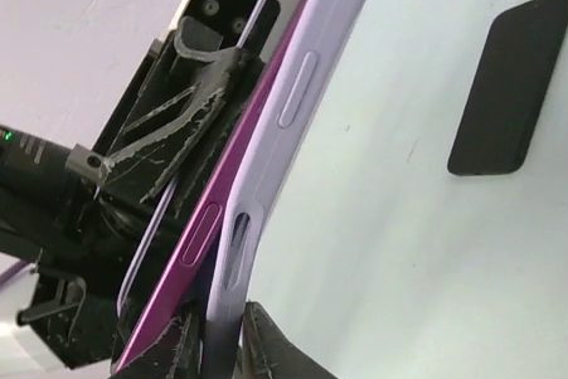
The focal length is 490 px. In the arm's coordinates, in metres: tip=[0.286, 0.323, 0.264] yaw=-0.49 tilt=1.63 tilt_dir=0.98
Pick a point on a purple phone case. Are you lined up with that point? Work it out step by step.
Purple phone case: pixel (200, 233)
Spot straight below the gripper: (223, 311)
Offset right in the picture ~ 0.016 m (measured parallel to the ground, though from here the point appears left of the landing spot)
Offset up in the picture ~ 0.011 m
Picture right, in the arm's axes = (cos(yaw), sin(yaw)) = (cos(-0.49), sin(-0.49)) = (0.882, -0.471)
Picture up, in the arm's axes = (-sin(yaw), cos(yaw)) = (0.471, 0.882)
Move = offset right * picture right + offset up * picture up = 0.016 * (0.882, -0.471) + 0.011 * (0.471, 0.882) = (0.019, 0.002) m
Target = tip + move = (0.286, 0.323) + (0.019, 0.002) = (0.305, 0.325) m
Distance to move = sqrt(0.019**2 + 0.002**2) = 0.019 m
Lined up (within 0.02 m)? 0.019 < 0.02, so yes
